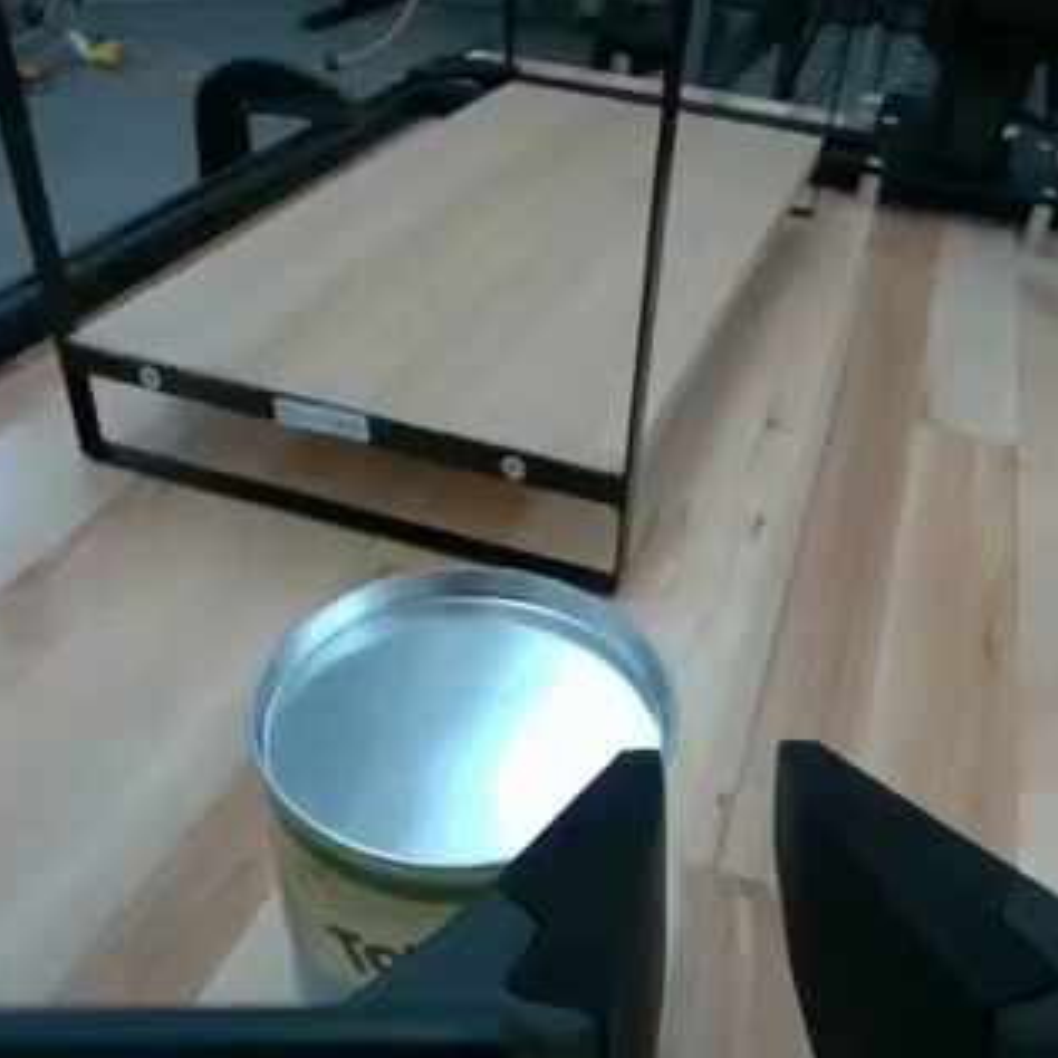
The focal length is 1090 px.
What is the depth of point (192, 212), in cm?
55.0
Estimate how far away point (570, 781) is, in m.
0.167
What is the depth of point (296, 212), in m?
0.480
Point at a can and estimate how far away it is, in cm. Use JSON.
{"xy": [460, 691], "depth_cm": 17.4}
